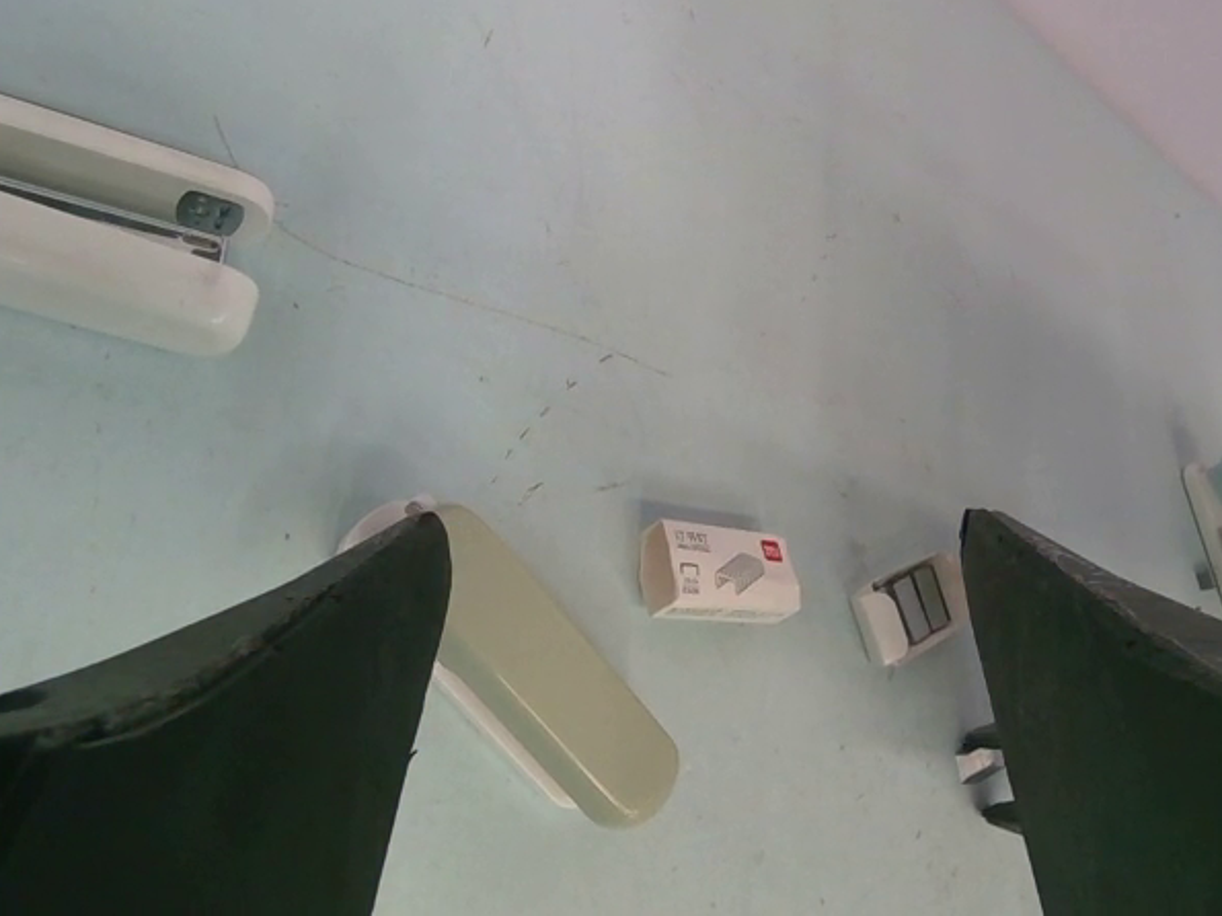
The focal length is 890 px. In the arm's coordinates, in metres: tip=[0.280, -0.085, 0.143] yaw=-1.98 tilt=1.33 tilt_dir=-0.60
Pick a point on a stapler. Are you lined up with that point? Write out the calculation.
Stapler: at (21, 208)
Where the gripper would land if lowered straight down: (407, 633)
Offset right in the picture ≈ -0.108 m
Offset up in the picture ≈ 0.078 m
Picture right, in the arm's axes = (cos(yaw), sin(yaw)) = (cos(-1.98), sin(-1.98)) = (-0.398, -0.917)
Picture up, in the arm's axes = (-sin(yaw), cos(yaw)) = (0.917, -0.398)
Move = offset right * picture right + offset up * picture up = -0.108 * (-0.398, -0.917) + 0.078 * (0.917, -0.398) = (0.115, 0.068) m
New position = tip + move = (0.280, -0.085) + (0.115, 0.068) = (0.395, -0.017) m
Distance to move = sqrt(0.115^2 + 0.068^2) = 0.134 m
Lined up (within 0.02 m)? 0.134 >= 0.02, so no
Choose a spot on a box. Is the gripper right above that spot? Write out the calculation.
Box: at (717, 571)
Where the gripper would land if lowered straight down: (407, 633)
Offset right in the picture ≈ 0.094 m
Offset up in the picture ≈ 0.027 m
Picture right, in the arm's axes = (cos(yaw), sin(yaw)) = (cos(-1.98), sin(-1.98)) = (-0.398, -0.917)
Picture up, in the arm's axes = (-sin(yaw), cos(yaw)) = (0.917, -0.398)
Move = offset right * picture right + offset up * picture up = 0.094 * (-0.398, -0.917) + 0.027 * (0.917, -0.398) = (-0.013, -0.097) m
New position = tip + move = (0.280, -0.085) + (-0.013, -0.097) = (0.267, -0.182) m
Distance to move = sqrt((-0.013)^2 + (-0.097)^2) = 0.098 m
Lined up (within 0.02 m)? 0.098 >= 0.02, so no
